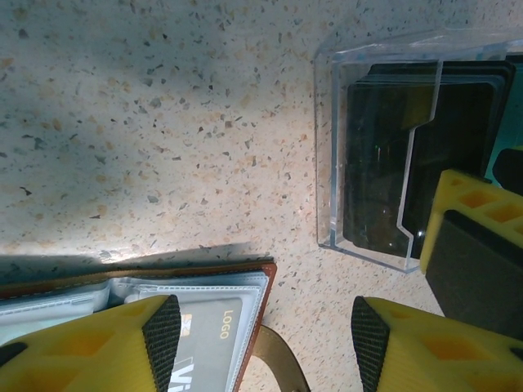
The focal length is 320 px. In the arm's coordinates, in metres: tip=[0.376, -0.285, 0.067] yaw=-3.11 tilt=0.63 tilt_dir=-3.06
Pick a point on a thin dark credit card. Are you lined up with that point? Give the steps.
Thin dark credit card: pixel (209, 322)
Going straight down, the gripper lands at: (190, 232)
Gap right in the picture ≈ -0.002 m
Gap up in the picture ≈ -0.036 m
Picture right, in the arm's axes = (cos(yaw), sin(yaw)) = (cos(-3.11), sin(-3.11)) = (-1.000, -0.032)
Picture up, in the arm's axes = (-sin(yaw), cos(yaw)) = (0.032, -1.000)
Move = gap right * picture right + gap up * picture up = -0.002 * (-1.000, -0.032) + (-0.036) * (0.032, -1.000) = (0.001, 0.036) m
Goal = tip + move = (0.376, -0.285) + (0.001, 0.036) = (0.377, -0.249) m
Distance to move = sqrt(0.001^2 + 0.036^2) = 0.036 m
Lined up (within 0.02 m)? 0.036 >= 0.02, so no
